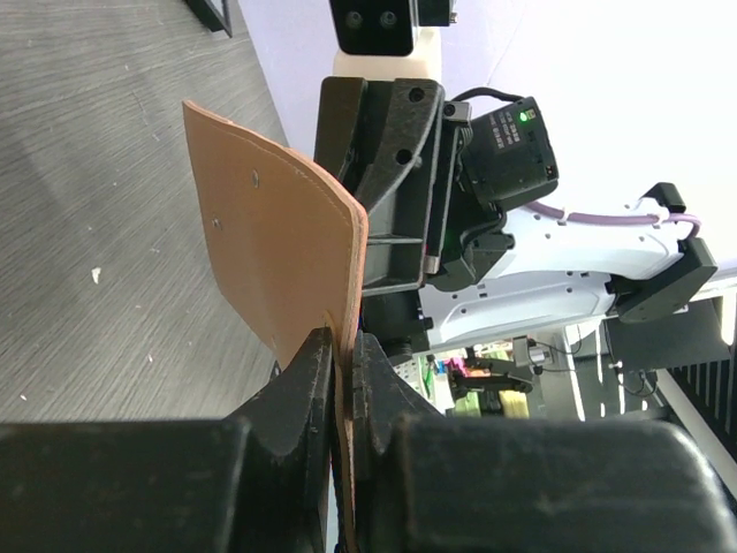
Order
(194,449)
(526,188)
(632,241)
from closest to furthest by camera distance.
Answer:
(194,449) < (526,188) < (632,241)

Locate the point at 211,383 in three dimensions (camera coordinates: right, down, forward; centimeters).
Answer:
(-11.8, 8.0, 36.9)

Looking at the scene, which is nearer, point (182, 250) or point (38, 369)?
point (38, 369)

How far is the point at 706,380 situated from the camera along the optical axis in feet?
14.551

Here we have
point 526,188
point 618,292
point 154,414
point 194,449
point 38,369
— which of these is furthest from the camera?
point 618,292

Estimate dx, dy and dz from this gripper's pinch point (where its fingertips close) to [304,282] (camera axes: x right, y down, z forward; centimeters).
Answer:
(-1.0, -1.7, 0.3)

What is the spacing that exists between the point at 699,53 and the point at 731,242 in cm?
33.0

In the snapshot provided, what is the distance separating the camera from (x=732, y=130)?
0.770 m

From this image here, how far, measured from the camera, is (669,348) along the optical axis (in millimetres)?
1028

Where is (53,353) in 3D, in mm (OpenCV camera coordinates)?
(-151, 37, 231)

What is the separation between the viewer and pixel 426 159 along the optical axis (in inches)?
9.45

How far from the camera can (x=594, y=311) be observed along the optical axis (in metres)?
0.518

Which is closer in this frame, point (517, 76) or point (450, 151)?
point (450, 151)

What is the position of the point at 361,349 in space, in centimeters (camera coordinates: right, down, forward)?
(-0.2, 1.8, 12.2)

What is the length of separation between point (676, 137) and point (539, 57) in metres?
0.256

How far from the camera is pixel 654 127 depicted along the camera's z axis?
76.7 cm

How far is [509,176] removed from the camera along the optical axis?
12.49 inches

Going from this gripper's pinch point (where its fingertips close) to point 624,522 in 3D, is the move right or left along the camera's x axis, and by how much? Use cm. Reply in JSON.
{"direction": "right", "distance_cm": 2.5}

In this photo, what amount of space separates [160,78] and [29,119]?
0.170m

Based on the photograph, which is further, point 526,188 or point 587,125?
point 587,125

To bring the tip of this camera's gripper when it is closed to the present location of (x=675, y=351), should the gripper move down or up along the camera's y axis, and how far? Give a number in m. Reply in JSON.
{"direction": "down", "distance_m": 0.134}

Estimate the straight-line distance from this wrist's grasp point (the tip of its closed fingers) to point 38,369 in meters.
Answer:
0.161

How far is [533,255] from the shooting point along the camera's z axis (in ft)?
1.363

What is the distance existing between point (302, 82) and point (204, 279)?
1.431 ft

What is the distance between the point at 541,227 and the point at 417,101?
215 millimetres

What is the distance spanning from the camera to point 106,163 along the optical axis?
305 mm

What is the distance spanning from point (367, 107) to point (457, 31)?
0.536m
